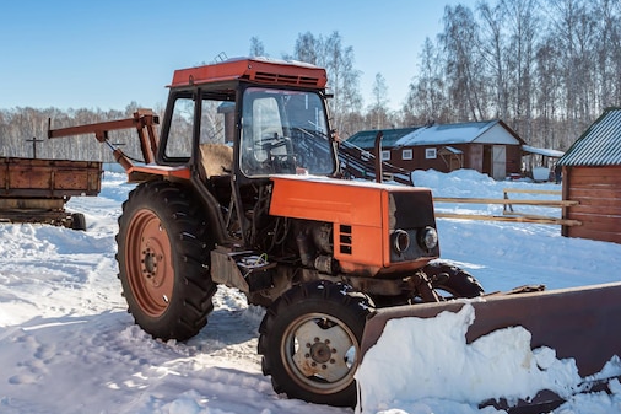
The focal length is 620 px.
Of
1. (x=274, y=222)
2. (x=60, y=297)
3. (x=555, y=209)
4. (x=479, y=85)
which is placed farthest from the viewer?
(x=479, y=85)

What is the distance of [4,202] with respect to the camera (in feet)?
43.5

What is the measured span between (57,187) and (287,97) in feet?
32.1

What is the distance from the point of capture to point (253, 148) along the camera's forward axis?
5200 millimetres

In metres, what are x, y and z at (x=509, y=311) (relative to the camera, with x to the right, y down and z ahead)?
(1.30, 0.68, 3.98)

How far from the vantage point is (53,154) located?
2908 inches

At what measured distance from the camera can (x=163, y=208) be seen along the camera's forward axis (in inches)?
215

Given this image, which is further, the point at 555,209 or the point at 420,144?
the point at 420,144

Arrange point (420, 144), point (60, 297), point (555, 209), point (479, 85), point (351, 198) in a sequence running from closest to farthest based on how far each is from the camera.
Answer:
point (351, 198)
point (60, 297)
point (555, 209)
point (420, 144)
point (479, 85)

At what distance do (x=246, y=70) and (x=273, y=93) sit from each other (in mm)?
369

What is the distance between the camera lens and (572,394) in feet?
13.1

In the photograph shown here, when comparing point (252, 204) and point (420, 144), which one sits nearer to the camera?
point (252, 204)

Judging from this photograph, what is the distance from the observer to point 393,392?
366 centimetres

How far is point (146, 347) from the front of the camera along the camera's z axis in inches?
212

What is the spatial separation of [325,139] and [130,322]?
105 inches

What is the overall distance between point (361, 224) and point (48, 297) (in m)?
4.49

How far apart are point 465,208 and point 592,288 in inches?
620

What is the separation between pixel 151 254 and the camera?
5.87 metres

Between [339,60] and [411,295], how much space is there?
43.1m

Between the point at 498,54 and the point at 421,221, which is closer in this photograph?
the point at 421,221

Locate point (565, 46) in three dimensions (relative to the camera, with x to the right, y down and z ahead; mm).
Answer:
(15281, -9645, 36905)

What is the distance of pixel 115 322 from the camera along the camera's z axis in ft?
20.0

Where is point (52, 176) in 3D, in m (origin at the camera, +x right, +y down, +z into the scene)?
(-5.63, -0.67, 13.49)
